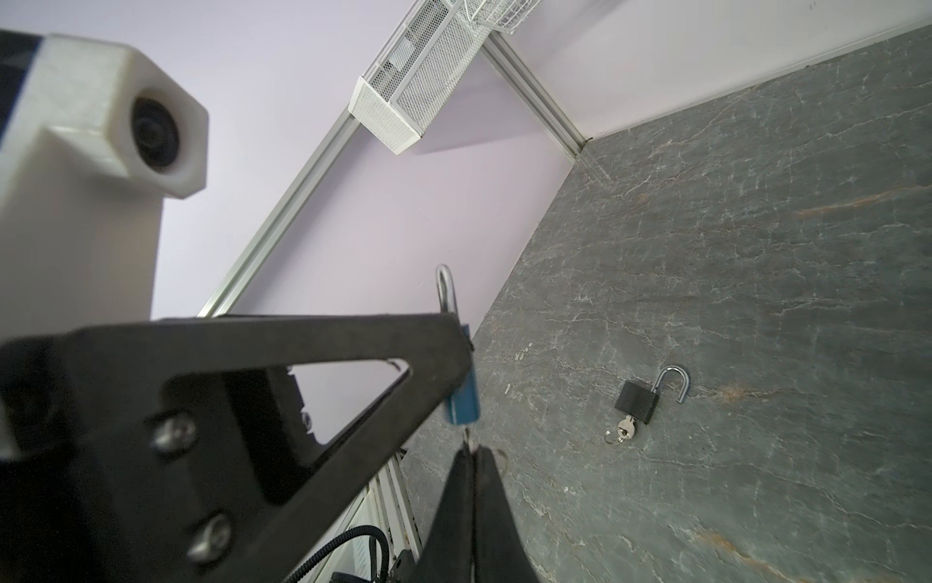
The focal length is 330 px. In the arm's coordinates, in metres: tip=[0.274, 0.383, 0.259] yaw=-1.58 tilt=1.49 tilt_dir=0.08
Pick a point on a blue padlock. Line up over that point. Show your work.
Blue padlock: at (464, 399)
Going straight down, the gripper lands at: (467, 467)
Offset right in the image ≈ 0.015 m
Offset up in the image ≈ 0.006 m
Image right, in the arm's axes = (cos(yaw), sin(yaw)) = (cos(-1.58), sin(-1.58)) = (-0.009, -1.000)
Image up, in the arm's axes = (-sin(yaw), cos(yaw)) = (1.000, -0.009)
Move = offset right × image right + offset up × image up = 0.015 × (-0.009, -1.000) + 0.006 × (1.000, -0.009) = (0.006, -0.015) m
New position = tip + move = (0.274, 0.383) + (0.006, -0.015) = (0.280, 0.368) m
Length of the move = √(0.006² + (-0.015)²) = 0.016 m
Lined up to begin with (within 0.02 m)? 0.016 < 0.02, so yes
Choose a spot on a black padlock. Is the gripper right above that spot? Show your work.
Black padlock: at (636, 403)
Going straight down, the gripper lands at: (467, 467)
Offset right in the image ≈ -0.021 m, after correcting for the viewing angle (in raw pixels, the point is right of the landing spot)
Offset up in the image ≈ 0.146 m
Image right, in the arm's axes = (cos(yaw), sin(yaw)) = (cos(-1.58), sin(-1.58)) = (-0.009, -1.000)
Image up, in the arm's axes = (-sin(yaw), cos(yaw)) = (1.000, -0.009)
Move = offset right × image right + offset up × image up = -0.021 × (-0.009, -1.000) + 0.146 × (1.000, -0.009) = (0.146, 0.020) m
New position = tip + move = (0.274, 0.383) + (0.146, 0.020) = (0.420, 0.403) m
Length of the move = √(0.146² + 0.020²) = 0.147 m
Lined up (within 0.02 m)? 0.147 ≥ 0.02, so no
